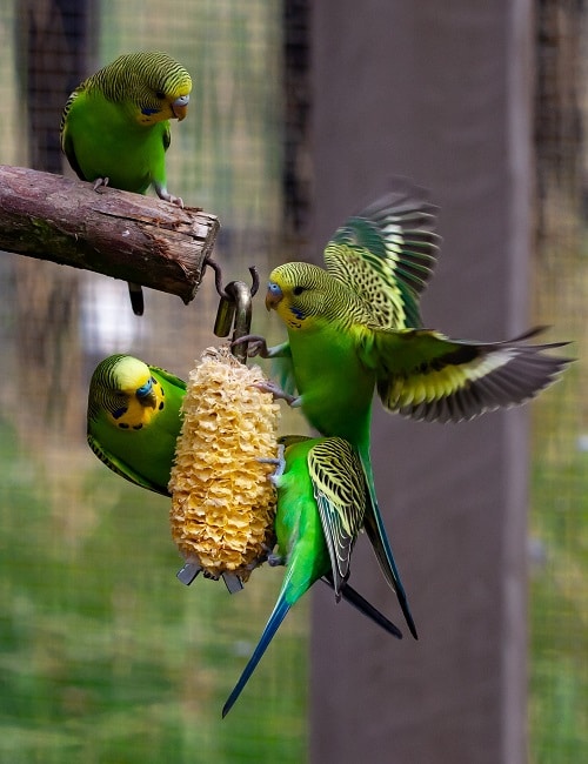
From the viewpoint of this photo, the metal corn holder is 800 mm away.
The real-world distance between the spot at (x=520, y=451) and the metal corn holder at (x=224, y=327) is approximately 261 mm.
Of the parakeet clinging to corn cob at (x=387, y=342) and the spot at (x=378, y=644), nearest the camera position is the parakeet clinging to corn cob at (x=387, y=342).
Along the camera's viewing axis, the spot at (x=520, y=451) is 1000 mm out.
Looking through the camera, the spot at (x=369, y=161) is about 998 mm away.
The spot at (x=340, y=25) is at a depth of 997 mm.
